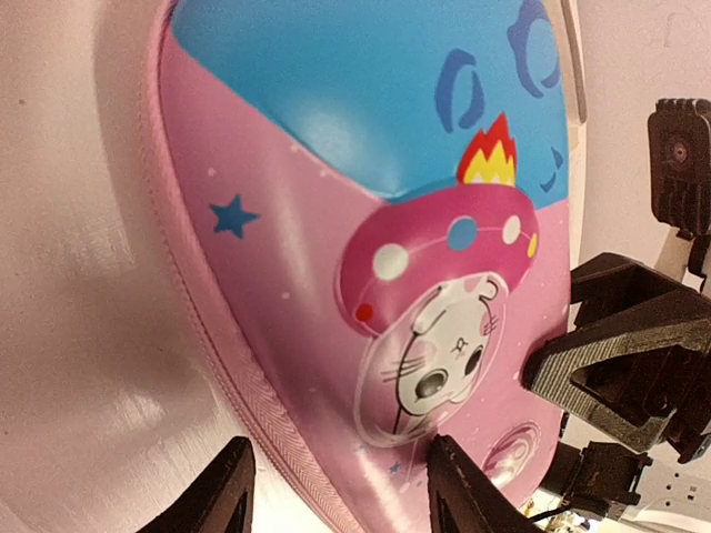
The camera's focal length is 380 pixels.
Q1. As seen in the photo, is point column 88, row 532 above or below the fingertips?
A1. Below.

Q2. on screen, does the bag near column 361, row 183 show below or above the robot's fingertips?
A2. Above.

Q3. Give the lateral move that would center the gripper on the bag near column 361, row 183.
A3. Right 2mm.

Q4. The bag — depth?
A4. About 58mm.

